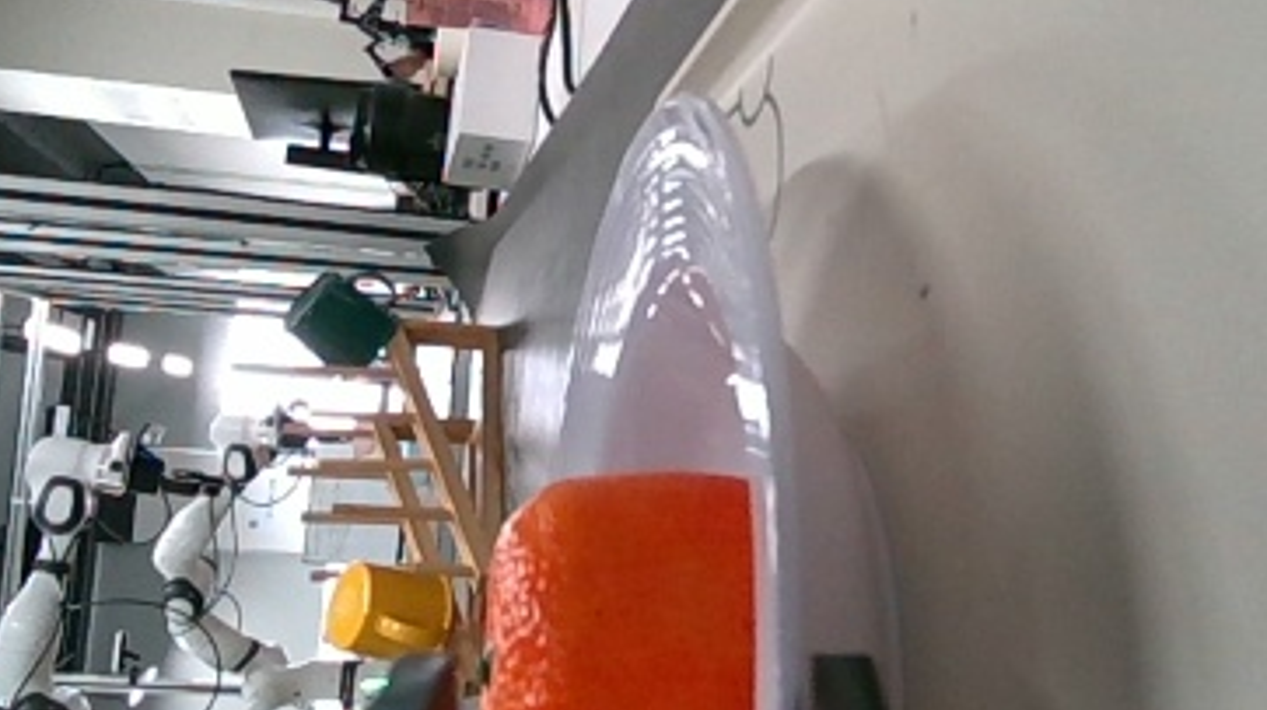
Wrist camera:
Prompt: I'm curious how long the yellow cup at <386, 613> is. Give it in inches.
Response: 3.5 in

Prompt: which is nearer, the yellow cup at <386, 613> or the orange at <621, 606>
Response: The orange

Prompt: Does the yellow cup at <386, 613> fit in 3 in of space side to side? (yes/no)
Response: Yes

